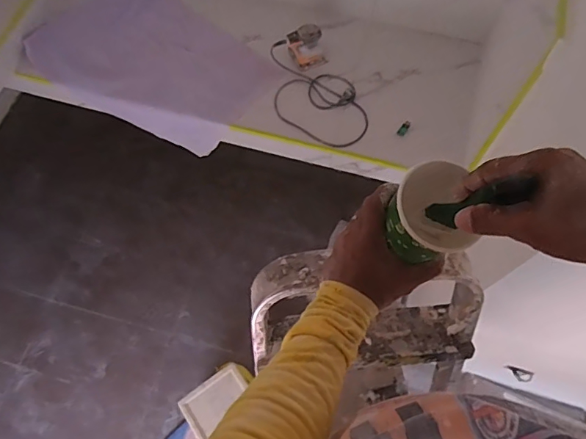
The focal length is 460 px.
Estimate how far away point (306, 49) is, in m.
1.647
